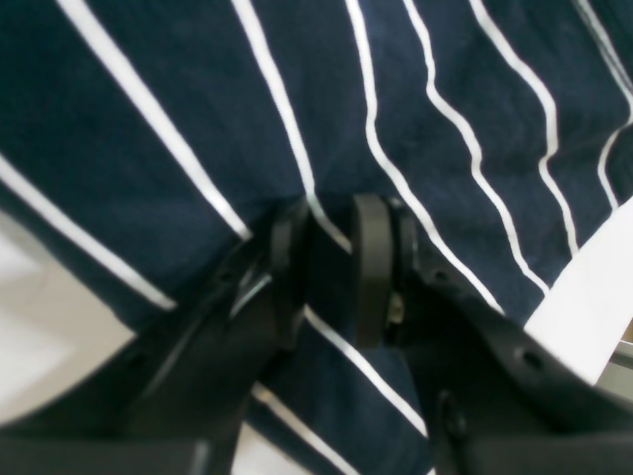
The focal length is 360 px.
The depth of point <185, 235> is 9.9 cm.
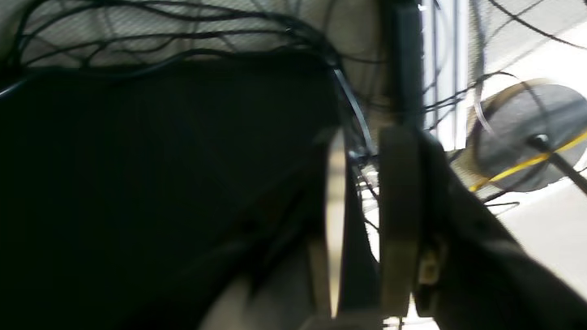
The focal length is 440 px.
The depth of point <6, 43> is 52.9 cm.
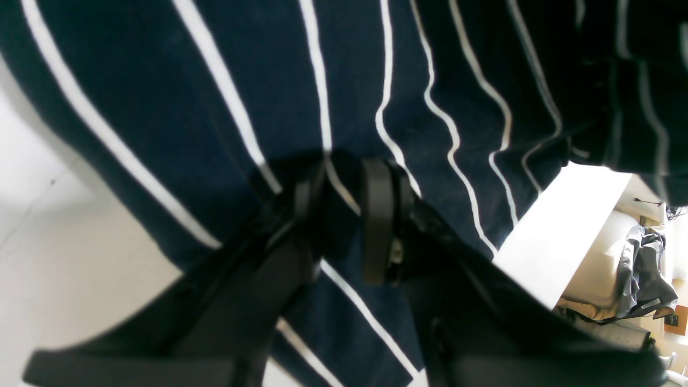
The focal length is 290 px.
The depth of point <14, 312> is 7.0 cm.
